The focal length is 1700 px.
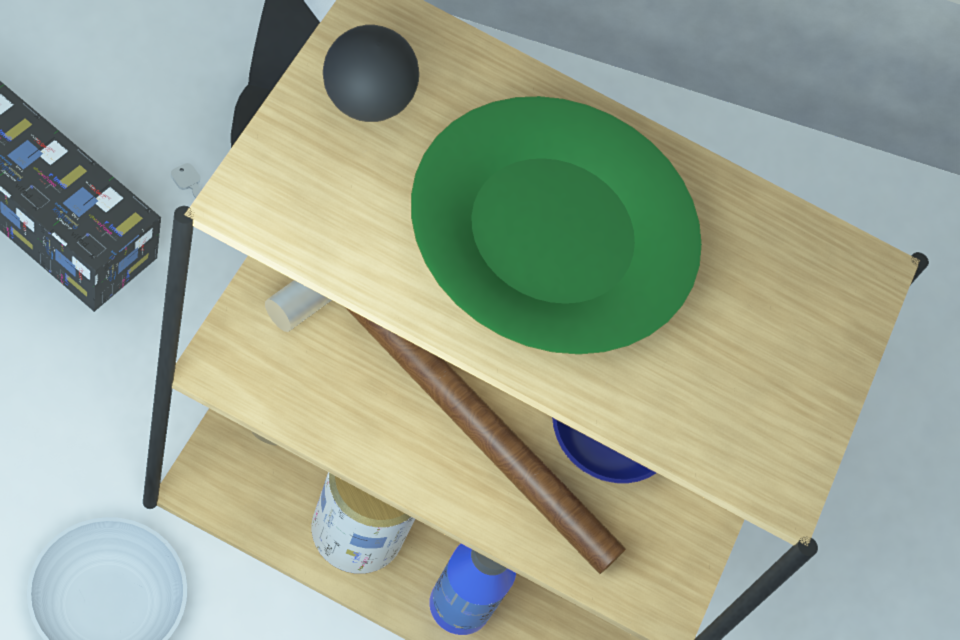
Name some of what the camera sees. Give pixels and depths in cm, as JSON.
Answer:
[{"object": "plate", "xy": [556, 225], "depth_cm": 100.3}, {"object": "hammer", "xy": [474, 426], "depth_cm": 115.1}]

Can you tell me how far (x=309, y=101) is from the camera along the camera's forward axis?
3.320 ft

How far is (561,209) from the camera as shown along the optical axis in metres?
1.01

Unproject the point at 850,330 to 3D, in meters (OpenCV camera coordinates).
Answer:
(0.222, 0.006, 1.018)

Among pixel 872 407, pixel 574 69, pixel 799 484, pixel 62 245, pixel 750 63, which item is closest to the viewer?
pixel 799 484

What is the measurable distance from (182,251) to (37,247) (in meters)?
0.45

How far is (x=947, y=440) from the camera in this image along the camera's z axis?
151.8cm

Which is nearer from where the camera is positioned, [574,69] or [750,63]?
[574,69]

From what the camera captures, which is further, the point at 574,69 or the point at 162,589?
the point at 574,69

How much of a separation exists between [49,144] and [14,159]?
31 millimetres

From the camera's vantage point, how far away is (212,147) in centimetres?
149.8

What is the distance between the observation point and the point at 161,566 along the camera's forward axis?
4.240ft

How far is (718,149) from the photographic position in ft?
5.31

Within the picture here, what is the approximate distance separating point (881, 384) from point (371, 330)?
0.57m

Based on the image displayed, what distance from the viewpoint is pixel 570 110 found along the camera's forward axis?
1.03 metres

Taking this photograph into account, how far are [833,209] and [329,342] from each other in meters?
0.63

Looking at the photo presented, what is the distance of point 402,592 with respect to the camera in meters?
1.33

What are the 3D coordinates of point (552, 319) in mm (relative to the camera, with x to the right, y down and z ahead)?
(41, 0, 965)
